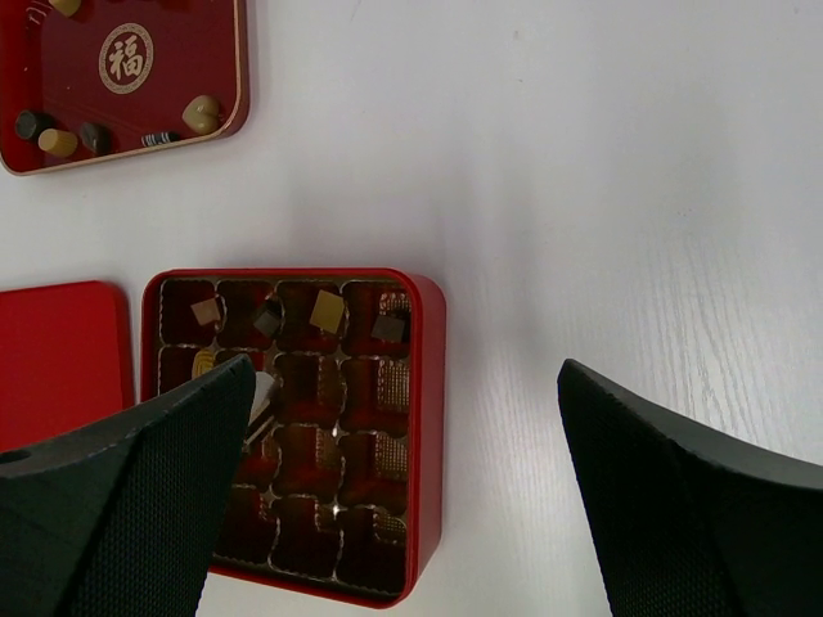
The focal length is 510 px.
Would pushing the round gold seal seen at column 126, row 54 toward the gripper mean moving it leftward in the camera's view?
no
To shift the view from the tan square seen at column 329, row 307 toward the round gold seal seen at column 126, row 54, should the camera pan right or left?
left
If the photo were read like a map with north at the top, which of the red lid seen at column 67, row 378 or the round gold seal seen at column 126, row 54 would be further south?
the red lid
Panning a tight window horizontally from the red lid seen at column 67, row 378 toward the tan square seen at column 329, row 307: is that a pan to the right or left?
right
